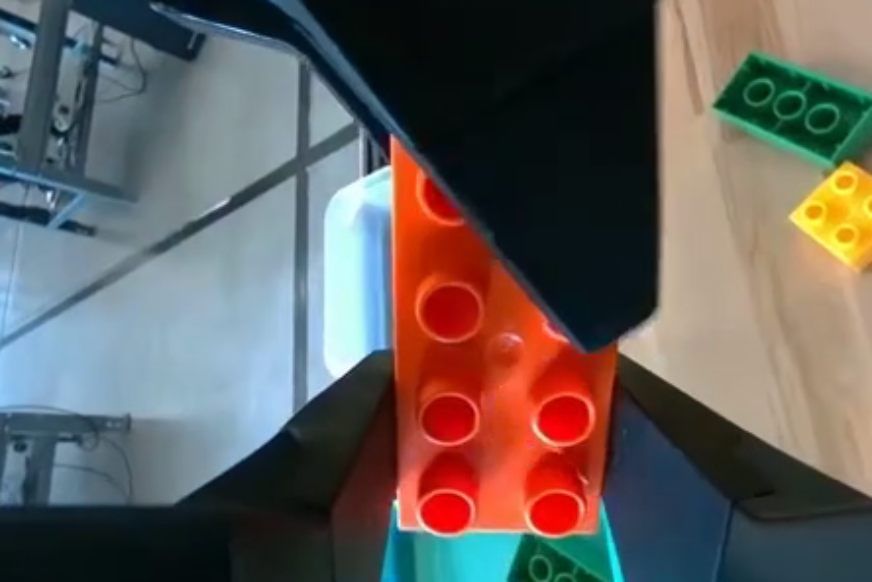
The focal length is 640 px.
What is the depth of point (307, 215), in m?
2.192
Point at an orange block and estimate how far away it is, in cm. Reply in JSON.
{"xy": [503, 394], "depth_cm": 9.0}
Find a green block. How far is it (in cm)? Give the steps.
Location: (814, 116)
Edge pixels: (732, 78), (870, 140)
Size in pixels = sqrt((870 - 732)^2 + (140 - 78)^2) = 151 px
Real size: about 6.7 cm
Distance from the camera = focal length * real size / size in pixels = 640 * 6.7 / 151 = 28.4 cm
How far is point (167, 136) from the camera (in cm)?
325.5
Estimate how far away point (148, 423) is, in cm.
271.3
